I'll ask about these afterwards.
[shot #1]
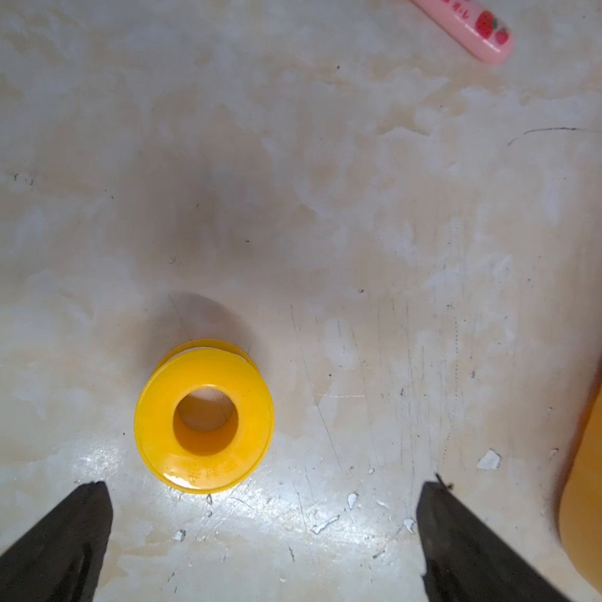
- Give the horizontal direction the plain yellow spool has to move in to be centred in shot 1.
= right
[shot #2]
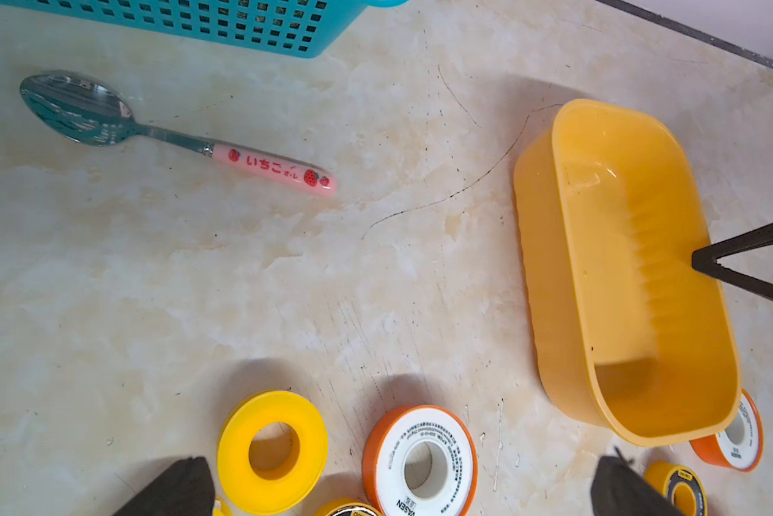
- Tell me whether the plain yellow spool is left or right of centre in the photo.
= left
